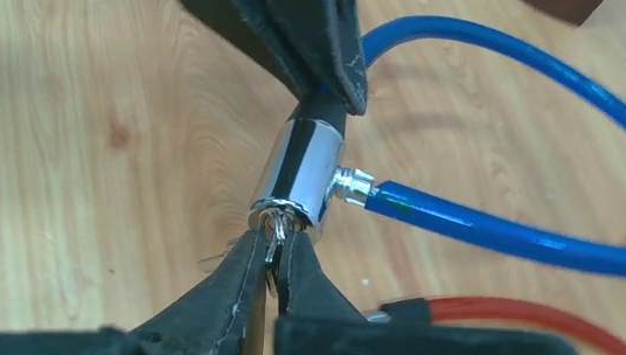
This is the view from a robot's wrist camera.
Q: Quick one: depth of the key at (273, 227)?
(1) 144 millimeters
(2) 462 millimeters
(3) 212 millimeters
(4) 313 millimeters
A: 1
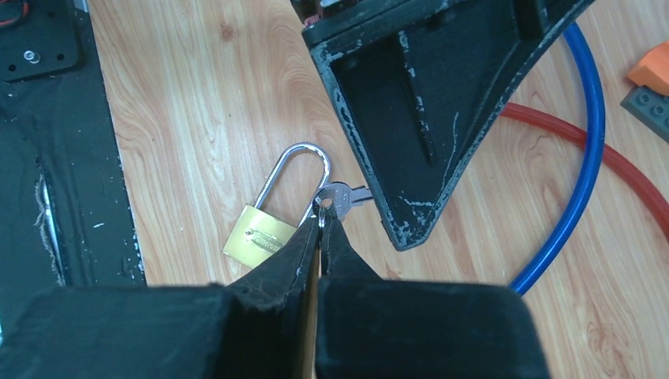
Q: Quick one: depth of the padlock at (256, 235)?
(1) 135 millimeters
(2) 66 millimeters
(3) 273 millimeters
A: 3
